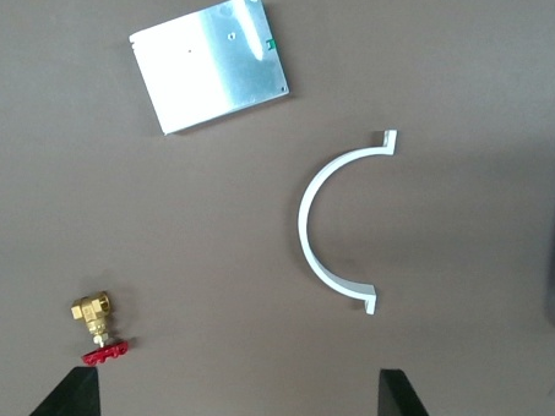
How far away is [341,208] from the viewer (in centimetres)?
52.3

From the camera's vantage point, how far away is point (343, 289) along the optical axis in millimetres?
515

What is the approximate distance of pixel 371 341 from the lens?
21.78 inches

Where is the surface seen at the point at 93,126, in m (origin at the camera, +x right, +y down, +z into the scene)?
(-0.196, -0.087, 0.503)

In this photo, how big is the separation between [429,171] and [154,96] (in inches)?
11.71

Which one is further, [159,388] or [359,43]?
[159,388]

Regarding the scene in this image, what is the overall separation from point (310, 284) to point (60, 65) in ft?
1.170

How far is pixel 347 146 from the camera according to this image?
1.677ft

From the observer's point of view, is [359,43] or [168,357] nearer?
[359,43]

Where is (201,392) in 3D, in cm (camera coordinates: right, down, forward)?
(-9.1, 22.1, 56.3)

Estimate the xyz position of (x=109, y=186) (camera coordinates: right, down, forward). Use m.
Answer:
(-0.183, -0.023, 0.515)

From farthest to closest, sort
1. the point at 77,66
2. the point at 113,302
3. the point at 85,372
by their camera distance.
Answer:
the point at 113,302 → the point at 77,66 → the point at 85,372

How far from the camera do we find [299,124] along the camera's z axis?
0.506 m

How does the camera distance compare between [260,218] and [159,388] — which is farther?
[159,388]

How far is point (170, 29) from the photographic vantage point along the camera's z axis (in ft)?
1.474

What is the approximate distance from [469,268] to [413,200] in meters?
0.105

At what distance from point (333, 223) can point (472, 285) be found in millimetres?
176

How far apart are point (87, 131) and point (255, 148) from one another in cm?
18.0

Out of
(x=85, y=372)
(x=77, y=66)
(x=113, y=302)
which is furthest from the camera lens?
(x=113, y=302)

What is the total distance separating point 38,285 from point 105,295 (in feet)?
0.259

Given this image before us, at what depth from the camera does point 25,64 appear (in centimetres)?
48.9

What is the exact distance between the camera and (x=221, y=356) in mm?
554

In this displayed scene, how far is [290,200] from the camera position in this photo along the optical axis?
521 millimetres
